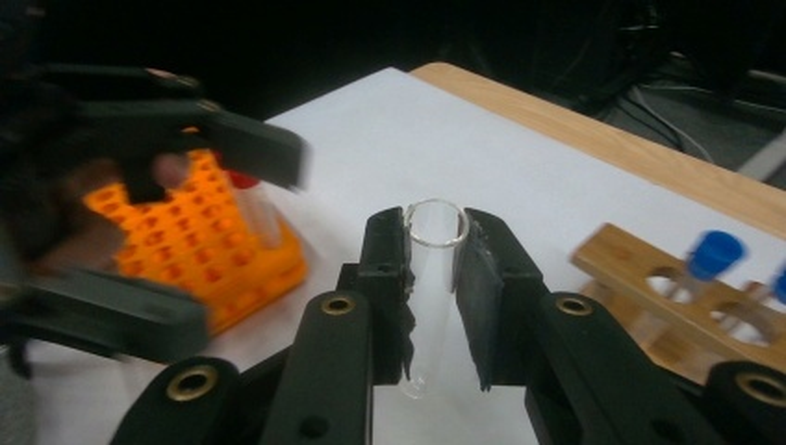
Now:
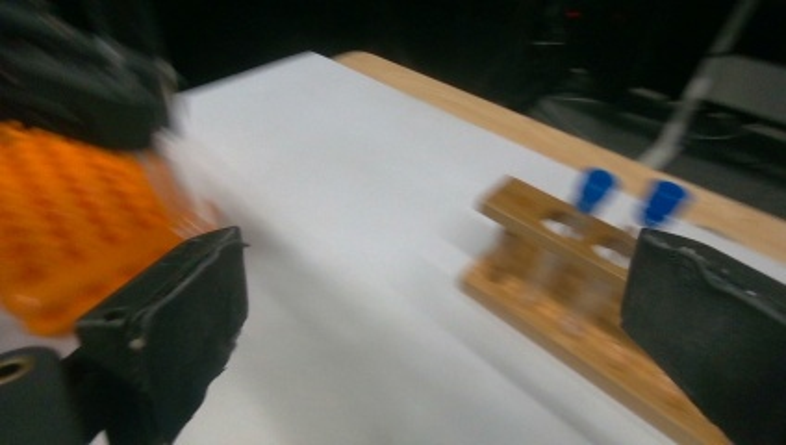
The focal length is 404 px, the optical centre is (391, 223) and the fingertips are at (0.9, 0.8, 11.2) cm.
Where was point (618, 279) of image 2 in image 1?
[734, 353]
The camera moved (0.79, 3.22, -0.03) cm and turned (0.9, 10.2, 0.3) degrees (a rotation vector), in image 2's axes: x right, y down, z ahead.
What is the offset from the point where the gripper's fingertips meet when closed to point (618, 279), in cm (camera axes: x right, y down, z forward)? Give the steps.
Same point in image 1: (734, 353)
Lens distortion: small
With the camera's turn undone = (734, 353) rotated by (-0.9, -10.2, -0.3) degrees = (627, 343)
Disparity in y = 343 - 279 = 64 px
Pixels from centre = 343 - 223 = 120 px
Depth = (focal length * move down - pixels from centre * move ahead) / disparity = (404 * 3.22 - 120 * (-0.03)) / 64 = (1300.88 - (-3.6)) / 64 = 1304.48 / 64 = 20.4 cm
Right of the camera = (x - centre x) * depth / focal length = (618 - 391) * 20.4 / 404 = 11.5 cm
Down from the camera = (y - centre y) * depth / focal length = (279 - 223) * 20.4 / 404 = 2.8 cm
From the fingertips = (right, down, depth) - fingertips = (11.5, 2.8, 20.4) - (0.9, 0.8, 11.2) = (10.6, 2.0, 9.2) cm
Between the fingers? no
